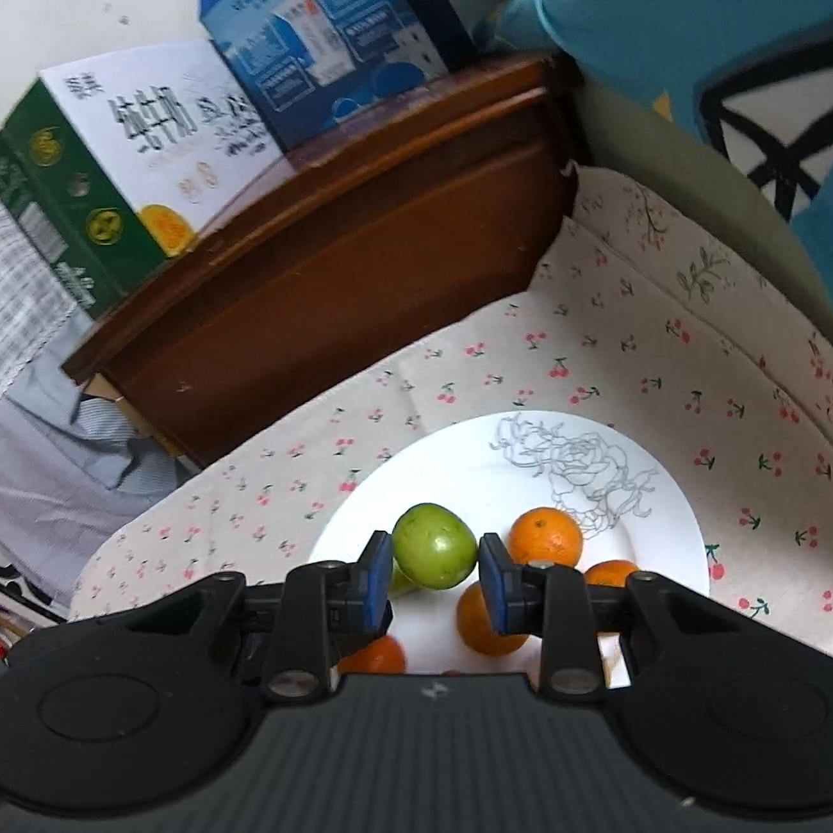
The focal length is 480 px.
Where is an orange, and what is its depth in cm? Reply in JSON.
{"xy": [544, 533], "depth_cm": 19.4}
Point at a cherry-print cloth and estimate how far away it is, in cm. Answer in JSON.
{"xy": [640, 328], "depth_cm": 26.1}
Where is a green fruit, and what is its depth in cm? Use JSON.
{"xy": [434, 544], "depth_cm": 14.3}
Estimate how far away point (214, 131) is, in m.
0.378
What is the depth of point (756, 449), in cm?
19.2
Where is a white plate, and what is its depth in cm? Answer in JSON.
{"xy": [494, 466], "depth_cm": 25.9}
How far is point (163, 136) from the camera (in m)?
0.302
